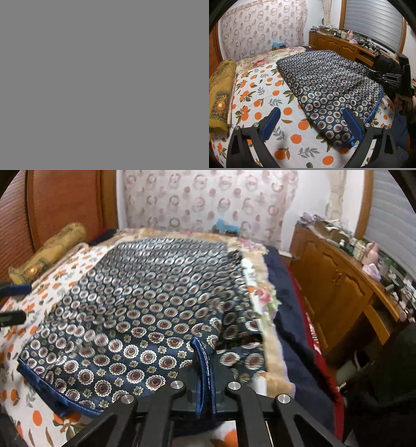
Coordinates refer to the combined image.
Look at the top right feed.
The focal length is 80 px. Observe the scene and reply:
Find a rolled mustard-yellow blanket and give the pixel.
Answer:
(220, 92)

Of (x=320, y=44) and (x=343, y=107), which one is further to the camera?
(x=320, y=44)

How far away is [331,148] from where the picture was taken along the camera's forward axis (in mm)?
117

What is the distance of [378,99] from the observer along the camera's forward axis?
17.0 cm

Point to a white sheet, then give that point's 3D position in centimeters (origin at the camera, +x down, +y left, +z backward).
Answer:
(262,90), at (1.5, 14.7, -20.9)

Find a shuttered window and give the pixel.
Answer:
(373,22)

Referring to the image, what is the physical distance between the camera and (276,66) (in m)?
0.306

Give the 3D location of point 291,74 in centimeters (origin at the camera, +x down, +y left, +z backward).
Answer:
(-3.7, 6.4, -24.3)

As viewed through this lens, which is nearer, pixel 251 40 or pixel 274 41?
pixel 251 40

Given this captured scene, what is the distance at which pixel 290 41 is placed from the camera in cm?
179.3

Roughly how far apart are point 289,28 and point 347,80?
2.044 m

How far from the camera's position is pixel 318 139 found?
130 millimetres

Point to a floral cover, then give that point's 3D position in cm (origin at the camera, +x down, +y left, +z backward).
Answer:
[270, 57], at (-43.2, 60.9, -102.7)

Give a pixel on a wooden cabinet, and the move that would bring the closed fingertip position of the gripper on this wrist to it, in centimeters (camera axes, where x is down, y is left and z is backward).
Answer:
(333, 43), offset (-88.6, -43.4, -127.8)

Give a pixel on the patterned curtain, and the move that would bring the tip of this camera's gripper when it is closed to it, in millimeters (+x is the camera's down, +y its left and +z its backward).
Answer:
(262, 25), offset (-1413, 1119, -1042)

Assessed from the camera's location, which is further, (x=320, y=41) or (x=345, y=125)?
(x=320, y=41)

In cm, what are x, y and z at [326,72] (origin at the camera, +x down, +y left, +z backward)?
(-4.8, -5.4, -27.9)

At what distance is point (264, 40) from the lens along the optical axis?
143.0 centimetres

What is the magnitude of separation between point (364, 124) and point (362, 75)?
0.277 m

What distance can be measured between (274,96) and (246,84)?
0.148 m

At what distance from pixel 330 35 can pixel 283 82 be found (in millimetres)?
1701

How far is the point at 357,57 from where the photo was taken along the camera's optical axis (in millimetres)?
1091

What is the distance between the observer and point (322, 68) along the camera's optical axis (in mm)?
296
